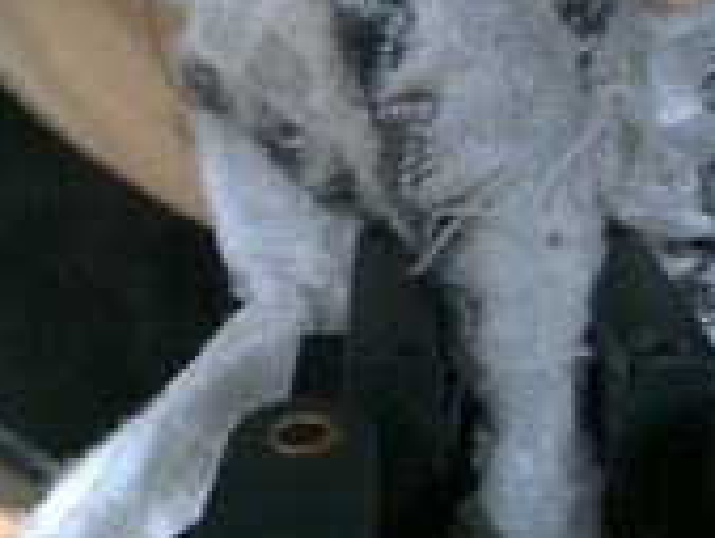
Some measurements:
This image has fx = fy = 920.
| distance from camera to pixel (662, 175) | 0.104 meters |
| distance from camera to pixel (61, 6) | 0.151 meters |
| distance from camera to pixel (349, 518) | 0.062 meters |
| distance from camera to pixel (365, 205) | 0.095 meters |
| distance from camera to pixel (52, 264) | 0.103 meters |
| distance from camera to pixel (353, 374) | 0.076 meters |
